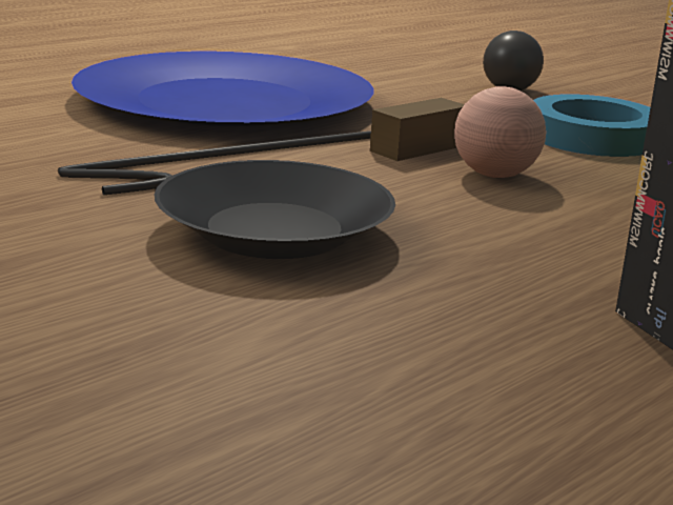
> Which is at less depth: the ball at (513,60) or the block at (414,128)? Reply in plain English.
The block is closest.
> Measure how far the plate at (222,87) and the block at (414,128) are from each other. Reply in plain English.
Roughly 0.246 m in a straight line.
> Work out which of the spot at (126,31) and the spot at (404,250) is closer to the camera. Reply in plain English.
I'd say the spot at (404,250).
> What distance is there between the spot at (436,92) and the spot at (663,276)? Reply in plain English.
Somewhere around 0.526 m.
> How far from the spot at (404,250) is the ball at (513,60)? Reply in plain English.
Around 0.432 m, point to point.
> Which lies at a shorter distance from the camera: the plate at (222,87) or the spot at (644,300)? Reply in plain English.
The spot at (644,300) is nearer.
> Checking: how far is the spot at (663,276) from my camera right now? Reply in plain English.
The camera is 0.527 m from the spot at (663,276).
